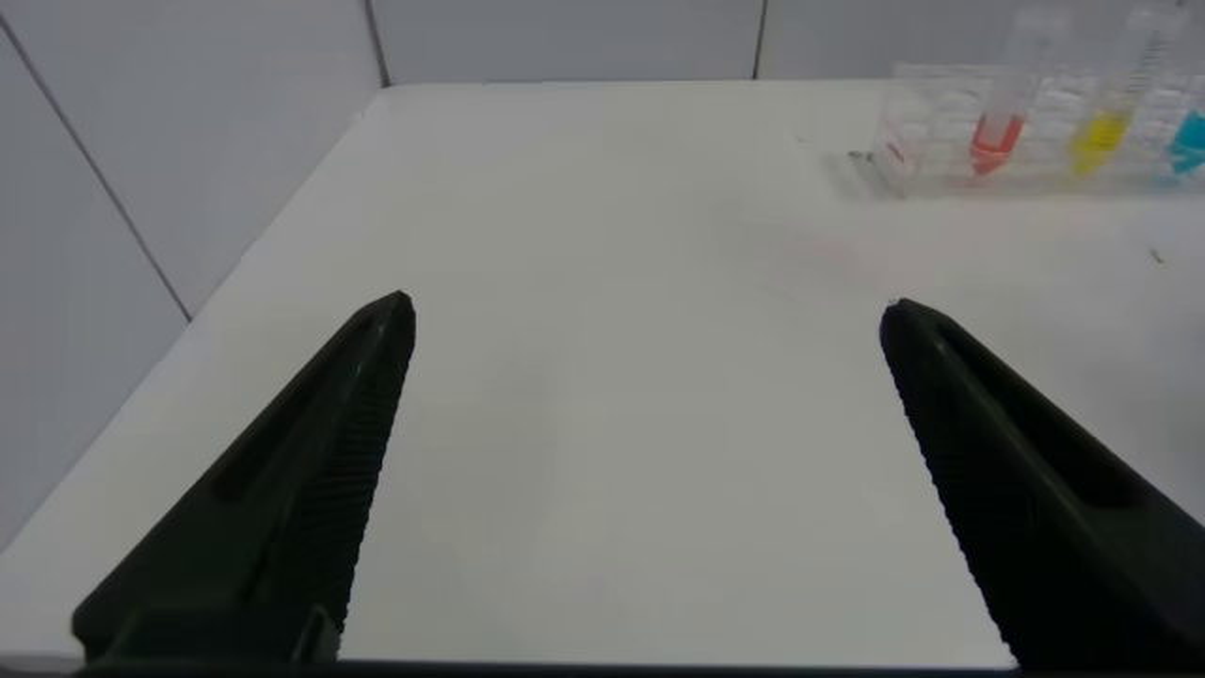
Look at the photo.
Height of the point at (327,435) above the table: 17.1 centimeters
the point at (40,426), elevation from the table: 2.8 centimeters
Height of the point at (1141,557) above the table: 17.2 centimeters
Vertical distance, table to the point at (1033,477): 16.9 centimeters
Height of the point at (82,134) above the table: 11.6 centimeters
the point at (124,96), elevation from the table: 12.0 centimeters
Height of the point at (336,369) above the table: 16.9 centimeters
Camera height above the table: 23.5 centimeters
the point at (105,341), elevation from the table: 3.3 centimeters
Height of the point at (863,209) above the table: 0.0 centimeters
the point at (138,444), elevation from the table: 0.0 centimeters
